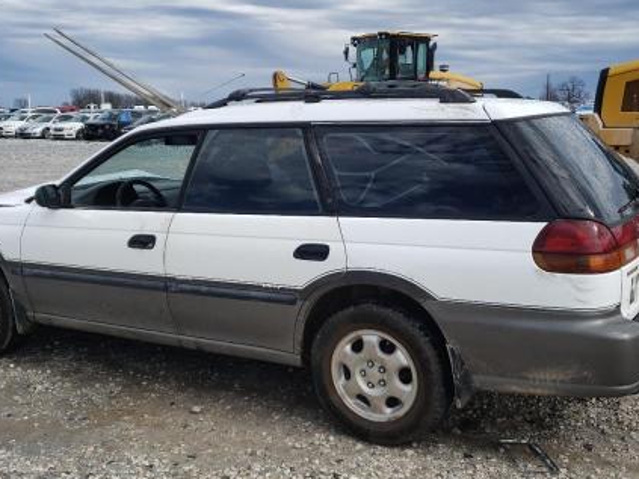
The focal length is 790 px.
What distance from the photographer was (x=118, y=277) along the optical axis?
4.66 m

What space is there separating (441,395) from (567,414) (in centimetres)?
100

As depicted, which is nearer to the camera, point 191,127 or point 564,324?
point 564,324

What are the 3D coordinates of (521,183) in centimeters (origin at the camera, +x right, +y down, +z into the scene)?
(92, -25, 362)

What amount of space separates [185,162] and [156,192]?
1.00 ft

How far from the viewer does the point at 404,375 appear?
12.8ft

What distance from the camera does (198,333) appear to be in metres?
4.47

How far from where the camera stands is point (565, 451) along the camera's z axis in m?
3.98

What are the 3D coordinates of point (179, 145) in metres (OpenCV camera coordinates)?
(-0.83, -0.55, 4.67)

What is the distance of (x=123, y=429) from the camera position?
4.28m

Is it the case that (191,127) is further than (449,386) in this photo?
Yes

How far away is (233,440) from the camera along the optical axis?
13.6 ft

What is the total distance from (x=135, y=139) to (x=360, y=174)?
5.02 ft

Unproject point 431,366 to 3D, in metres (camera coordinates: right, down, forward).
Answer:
(0.53, 0.60, 3.77)

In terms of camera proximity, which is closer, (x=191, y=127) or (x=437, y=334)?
(x=437, y=334)

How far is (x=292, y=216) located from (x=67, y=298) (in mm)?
1728

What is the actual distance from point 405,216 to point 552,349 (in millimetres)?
910

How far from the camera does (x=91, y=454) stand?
397cm

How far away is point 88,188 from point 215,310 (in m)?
1.27

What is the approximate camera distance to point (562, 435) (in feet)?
13.6

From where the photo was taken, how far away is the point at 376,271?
3812mm
